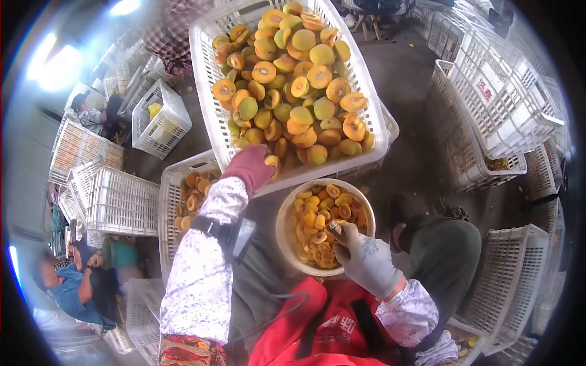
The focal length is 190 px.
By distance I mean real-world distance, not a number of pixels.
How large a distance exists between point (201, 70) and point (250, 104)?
0.519 feet

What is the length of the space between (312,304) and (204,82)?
0.569m

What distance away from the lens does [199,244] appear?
23.5 centimetres

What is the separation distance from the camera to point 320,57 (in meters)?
0.318

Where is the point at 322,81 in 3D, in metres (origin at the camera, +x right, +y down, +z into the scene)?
(0.064, -0.233, 0.342)

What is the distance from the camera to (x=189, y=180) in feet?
2.219

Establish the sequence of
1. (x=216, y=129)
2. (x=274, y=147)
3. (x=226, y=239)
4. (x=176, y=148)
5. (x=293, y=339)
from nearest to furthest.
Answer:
(x=226, y=239) → (x=293, y=339) → (x=216, y=129) → (x=274, y=147) → (x=176, y=148)

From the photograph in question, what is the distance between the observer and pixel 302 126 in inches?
15.16

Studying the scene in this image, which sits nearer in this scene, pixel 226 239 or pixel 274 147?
pixel 226 239

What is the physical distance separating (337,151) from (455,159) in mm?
524

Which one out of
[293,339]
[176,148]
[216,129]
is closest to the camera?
[293,339]

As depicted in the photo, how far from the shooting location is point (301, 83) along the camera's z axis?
352 millimetres

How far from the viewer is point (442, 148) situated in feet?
1.893

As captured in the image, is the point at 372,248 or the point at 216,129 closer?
the point at 372,248

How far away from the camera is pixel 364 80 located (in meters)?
0.311

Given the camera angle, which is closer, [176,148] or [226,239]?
[226,239]

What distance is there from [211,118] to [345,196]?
0.397 m

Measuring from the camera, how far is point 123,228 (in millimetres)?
578

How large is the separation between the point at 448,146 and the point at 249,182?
73.8 cm

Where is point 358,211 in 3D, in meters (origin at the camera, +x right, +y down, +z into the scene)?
(0.183, 0.051, 0.495)

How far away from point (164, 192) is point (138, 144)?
51.5 centimetres

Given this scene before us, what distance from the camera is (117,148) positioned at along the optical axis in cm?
115.7

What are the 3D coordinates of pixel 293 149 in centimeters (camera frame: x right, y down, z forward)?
(0.5, -10.8, 46.1)
